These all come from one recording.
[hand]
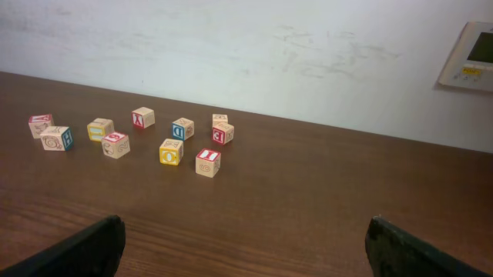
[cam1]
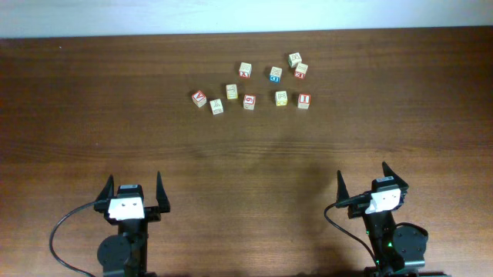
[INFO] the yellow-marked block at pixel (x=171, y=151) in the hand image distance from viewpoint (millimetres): 395
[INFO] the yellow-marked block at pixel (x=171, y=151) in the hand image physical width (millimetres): 36
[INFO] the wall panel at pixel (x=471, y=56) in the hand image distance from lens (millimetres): 491
